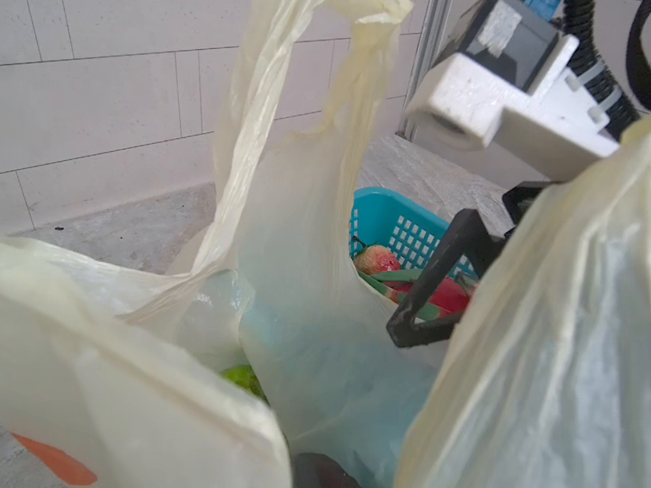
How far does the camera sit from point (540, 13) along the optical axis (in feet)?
0.536

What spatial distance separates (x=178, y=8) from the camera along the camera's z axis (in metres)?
0.508

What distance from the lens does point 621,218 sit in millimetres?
89

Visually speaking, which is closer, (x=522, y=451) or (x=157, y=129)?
(x=522, y=451)

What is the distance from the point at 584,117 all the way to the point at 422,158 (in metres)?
0.656

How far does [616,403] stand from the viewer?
8.6cm

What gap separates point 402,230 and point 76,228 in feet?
1.389

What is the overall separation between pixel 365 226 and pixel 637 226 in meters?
0.452

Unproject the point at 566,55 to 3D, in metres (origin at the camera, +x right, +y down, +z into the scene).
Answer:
(0.092, -0.068, 0.163)

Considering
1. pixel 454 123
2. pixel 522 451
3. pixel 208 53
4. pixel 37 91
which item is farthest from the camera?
pixel 208 53

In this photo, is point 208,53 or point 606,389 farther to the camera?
point 208,53

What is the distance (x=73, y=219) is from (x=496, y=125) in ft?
1.775

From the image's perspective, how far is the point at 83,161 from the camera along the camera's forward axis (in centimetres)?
52.8

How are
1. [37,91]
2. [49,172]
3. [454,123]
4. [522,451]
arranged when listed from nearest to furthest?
1. [522,451]
2. [454,123]
3. [37,91]
4. [49,172]

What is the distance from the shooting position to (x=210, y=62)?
57.1 centimetres

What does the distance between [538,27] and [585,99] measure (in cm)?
3.2

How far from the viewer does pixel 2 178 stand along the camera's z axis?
474mm

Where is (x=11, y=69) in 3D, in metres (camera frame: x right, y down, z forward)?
(-0.361, -0.189, 0.427)

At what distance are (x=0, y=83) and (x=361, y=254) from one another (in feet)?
1.533

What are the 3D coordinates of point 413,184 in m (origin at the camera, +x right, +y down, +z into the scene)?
(0.149, -0.099, 0.724)

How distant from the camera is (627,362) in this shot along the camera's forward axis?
3.37 inches

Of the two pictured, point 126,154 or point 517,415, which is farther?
point 126,154

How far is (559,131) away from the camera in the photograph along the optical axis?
164mm
